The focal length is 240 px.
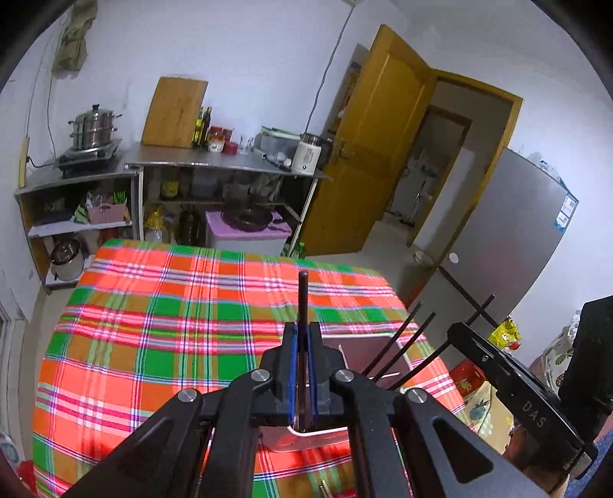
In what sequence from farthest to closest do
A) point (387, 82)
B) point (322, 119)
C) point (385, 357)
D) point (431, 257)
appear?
1. point (431, 257)
2. point (322, 119)
3. point (387, 82)
4. point (385, 357)

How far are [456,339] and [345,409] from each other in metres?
0.123

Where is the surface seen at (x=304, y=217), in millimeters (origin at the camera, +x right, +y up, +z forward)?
(6, 336, 1535)

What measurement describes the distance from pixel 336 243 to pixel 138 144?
1.736 m

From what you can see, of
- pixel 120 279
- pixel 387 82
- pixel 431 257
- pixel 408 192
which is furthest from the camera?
pixel 408 192

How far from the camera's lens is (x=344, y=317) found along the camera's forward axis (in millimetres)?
463

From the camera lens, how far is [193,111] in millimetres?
1043

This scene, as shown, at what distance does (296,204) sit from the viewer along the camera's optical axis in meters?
1.603

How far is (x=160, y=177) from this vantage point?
113.3cm

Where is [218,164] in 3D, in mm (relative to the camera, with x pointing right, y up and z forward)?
(-419, 506, 1021)

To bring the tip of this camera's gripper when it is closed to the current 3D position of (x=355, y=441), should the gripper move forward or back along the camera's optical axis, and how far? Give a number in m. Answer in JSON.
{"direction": "back", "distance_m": 0.076}

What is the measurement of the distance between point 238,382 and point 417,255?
3002mm

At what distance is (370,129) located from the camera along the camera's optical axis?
1.413 m

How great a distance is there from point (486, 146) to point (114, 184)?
133.07 inches

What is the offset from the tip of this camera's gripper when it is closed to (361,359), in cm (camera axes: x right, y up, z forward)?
(7.3, -8.2, 14.7)

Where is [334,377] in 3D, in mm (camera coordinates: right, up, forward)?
(11, -40, 78)

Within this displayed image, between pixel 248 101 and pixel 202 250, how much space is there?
1.260 meters

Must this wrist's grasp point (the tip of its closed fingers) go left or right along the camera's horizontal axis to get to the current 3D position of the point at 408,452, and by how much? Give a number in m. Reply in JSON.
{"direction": "right", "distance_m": 0.033}

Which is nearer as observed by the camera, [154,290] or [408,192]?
[154,290]

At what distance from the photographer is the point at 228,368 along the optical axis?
301 millimetres

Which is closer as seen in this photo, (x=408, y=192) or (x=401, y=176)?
(x=401, y=176)

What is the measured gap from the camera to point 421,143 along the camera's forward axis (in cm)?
295.9

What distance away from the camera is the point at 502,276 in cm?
83.2

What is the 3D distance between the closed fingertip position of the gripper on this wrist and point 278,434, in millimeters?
159

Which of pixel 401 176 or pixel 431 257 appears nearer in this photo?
pixel 431 257

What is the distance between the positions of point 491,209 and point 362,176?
104.0 cm

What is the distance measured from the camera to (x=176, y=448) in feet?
0.135
